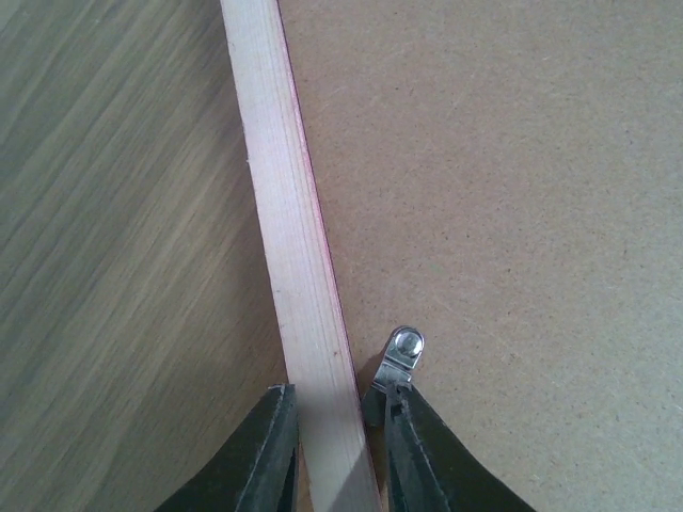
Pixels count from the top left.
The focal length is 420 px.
- What distance is the spot at column 632, row 37 from the camera at? Roughly is fine.
- 12 centimeters
- how far the spot at column 632, row 37 from the spot at column 486, row 264
Roughly is fine.
- 8 centimeters
- Checking: how far is the spot at column 486, row 264 from my camera right now? Roughly is fine.
- 11 centimeters
- Please report the distance between the lens and the spot at column 122, row 271. Roughly is fine.
- 12 centimeters
- I'm wondering how far the spot at column 141, row 361 is from the spot at column 392, row 340. Roughly is fine.
- 7 centimeters
- Could you estimate how far the spot at column 136, row 334 is from the camera? Roughly is fine.
- 12 centimeters
- Work out how far the spot at column 320, row 189 is from the camera's viewpoint. Roughly is fine.
- 12 centimeters
- How far is the spot at column 141, row 361 from me, looking through this camera? Roughly is fine.
- 12 centimeters
